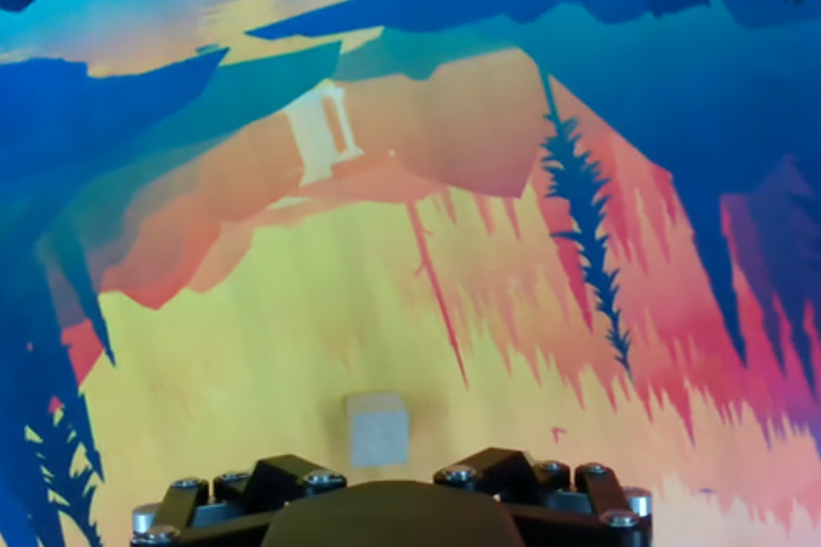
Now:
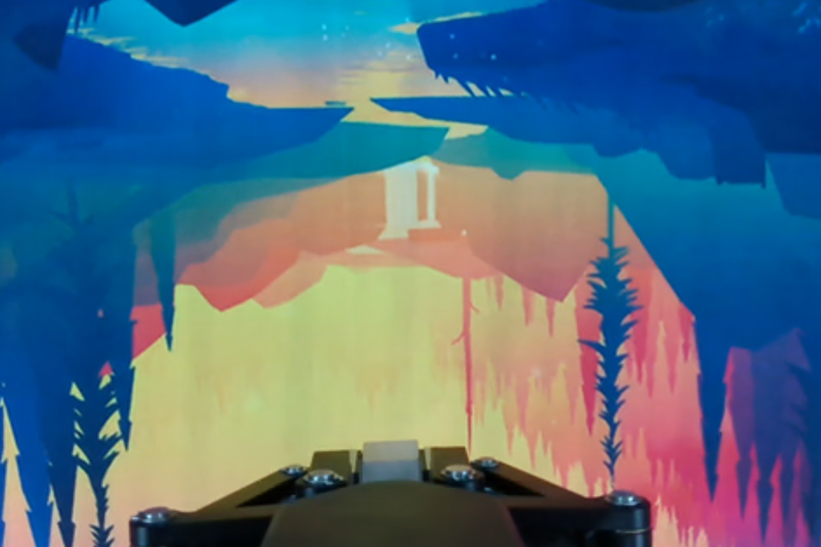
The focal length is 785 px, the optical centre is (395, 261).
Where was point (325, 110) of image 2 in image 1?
[198, 59]
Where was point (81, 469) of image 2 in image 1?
[63, 513]
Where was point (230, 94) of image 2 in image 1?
[91, 72]
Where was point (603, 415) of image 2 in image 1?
[601, 307]
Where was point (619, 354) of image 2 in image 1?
[599, 237]
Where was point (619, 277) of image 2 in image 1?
[576, 153]
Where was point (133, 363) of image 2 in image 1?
[80, 389]
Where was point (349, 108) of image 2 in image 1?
[224, 50]
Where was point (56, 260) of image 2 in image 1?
out of view
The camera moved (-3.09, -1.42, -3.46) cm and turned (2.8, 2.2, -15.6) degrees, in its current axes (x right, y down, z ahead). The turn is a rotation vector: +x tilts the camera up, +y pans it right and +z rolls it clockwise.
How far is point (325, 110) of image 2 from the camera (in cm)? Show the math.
Same point in image 1: (198, 59)
Lens distortion: small
Without the rotation = (198, 59) rotated by (-2.8, -2.2, 15.6) degrees = (225, 48)
Parallax in x = 225 - 325 = -100 px
Pixels from centre = 225 - 395 = -170 px
Depth = (focal length × move right - pixels from centre × move ahead) / parallax = (785 × (-3.09) - (-170) × (-3.46)) / (-100) = (-2425.65 - 588.2) / (-100) = -3013.85 / (-100) = 30.1 cm
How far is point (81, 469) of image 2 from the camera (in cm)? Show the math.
Same point in image 1: (63, 513)
Lens distortion: small
Without the rotation = (63, 513) rotated by (-2.8, -2.2, 15.6) degrees = (-41, 454)
Parallax in x = -41 - 81 = -122 px
Pixels from centre = -41 - 395 = -436 px
Depth = (focal length × move right - pixels from centre × move ahead) / parallax = (785 × (-3.09) - (-436) × (-3.46)) / (-122) = (-2425.65 - 1508.56) / (-122) = -3934.21 / (-122) = 32.2 cm
